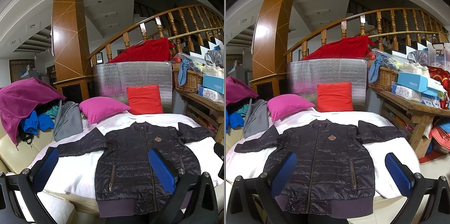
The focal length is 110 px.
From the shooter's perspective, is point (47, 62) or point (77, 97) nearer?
point (77, 97)

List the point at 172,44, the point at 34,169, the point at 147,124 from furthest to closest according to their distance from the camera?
the point at 172,44, the point at 147,124, the point at 34,169

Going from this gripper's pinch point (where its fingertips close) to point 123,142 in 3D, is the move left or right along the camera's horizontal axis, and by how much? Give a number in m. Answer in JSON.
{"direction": "right", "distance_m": 0.084}

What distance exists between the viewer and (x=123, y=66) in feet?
3.939

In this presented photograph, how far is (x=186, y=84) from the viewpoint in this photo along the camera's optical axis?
812 mm

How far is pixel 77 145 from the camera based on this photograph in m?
0.608

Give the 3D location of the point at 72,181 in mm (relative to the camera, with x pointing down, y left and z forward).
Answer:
(320, 176, 381)

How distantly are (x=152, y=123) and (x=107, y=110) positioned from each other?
1.302 feet

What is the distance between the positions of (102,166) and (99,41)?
477.3 centimetres

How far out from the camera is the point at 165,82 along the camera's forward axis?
116.6 cm

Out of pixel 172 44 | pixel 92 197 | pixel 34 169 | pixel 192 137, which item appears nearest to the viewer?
pixel 34 169

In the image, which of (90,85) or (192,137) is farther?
(90,85)

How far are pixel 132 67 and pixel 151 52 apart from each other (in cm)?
32.6

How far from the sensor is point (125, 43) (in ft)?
3.850

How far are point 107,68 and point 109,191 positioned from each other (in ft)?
4.065

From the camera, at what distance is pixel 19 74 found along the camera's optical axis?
2.857 meters

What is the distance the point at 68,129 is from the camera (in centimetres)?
80.0

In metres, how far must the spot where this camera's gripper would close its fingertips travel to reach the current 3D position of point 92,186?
0.376

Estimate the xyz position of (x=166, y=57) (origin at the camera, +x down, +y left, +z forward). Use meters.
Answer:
(-0.674, -0.684, 1.061)

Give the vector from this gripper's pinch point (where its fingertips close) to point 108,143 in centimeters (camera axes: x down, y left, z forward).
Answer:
(13.2, 0.9, 43.3)

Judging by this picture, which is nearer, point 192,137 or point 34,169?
point 34,169

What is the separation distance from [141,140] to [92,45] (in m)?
4.607

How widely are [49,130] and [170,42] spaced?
1.693m

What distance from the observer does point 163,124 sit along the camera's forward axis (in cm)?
81.3

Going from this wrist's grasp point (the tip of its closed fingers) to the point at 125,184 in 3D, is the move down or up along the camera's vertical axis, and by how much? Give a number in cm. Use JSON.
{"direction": "down", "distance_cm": 24.1}

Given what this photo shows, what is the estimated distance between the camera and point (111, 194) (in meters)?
0.307

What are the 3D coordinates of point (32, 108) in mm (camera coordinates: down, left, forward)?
(-34, 526, 559)
